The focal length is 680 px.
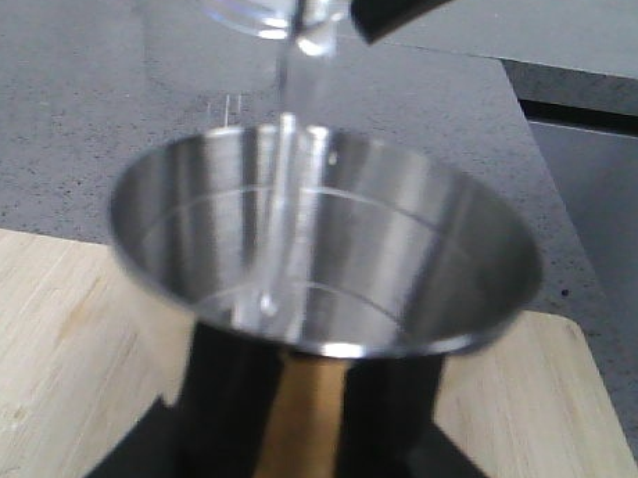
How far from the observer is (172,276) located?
0.454 ft

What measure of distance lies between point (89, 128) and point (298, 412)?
41.4 cm

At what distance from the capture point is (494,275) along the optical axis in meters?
0.131

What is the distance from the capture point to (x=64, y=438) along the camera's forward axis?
217mm

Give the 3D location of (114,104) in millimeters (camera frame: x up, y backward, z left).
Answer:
(97, -485, 148)

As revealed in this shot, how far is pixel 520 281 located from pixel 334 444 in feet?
0.192

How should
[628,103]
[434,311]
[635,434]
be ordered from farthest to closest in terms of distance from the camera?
[628,103], [635,434], [434,311]

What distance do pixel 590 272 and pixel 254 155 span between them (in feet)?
0.962

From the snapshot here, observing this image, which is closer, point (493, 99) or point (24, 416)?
point (24, 416)

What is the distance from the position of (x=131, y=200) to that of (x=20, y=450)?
122 mm

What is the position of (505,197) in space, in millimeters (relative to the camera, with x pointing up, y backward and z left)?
(27, -440, -118)

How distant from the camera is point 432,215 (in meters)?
0.143

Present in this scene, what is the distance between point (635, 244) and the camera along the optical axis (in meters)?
0.798

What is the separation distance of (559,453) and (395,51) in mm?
520

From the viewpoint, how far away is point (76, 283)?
0.281 meters

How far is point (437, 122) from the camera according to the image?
0.539 metres

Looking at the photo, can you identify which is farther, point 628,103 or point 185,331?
point 628,103

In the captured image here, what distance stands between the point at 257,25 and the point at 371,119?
410 millimetres

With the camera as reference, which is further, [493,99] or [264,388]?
[493,99]

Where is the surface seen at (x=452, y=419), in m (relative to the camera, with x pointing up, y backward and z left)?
(-0.064, -0.249, -0.047)

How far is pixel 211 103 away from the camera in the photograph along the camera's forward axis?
51.2cm

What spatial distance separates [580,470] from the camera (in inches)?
9.27

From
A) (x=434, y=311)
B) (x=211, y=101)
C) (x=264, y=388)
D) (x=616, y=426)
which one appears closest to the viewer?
(x=264, y=388)
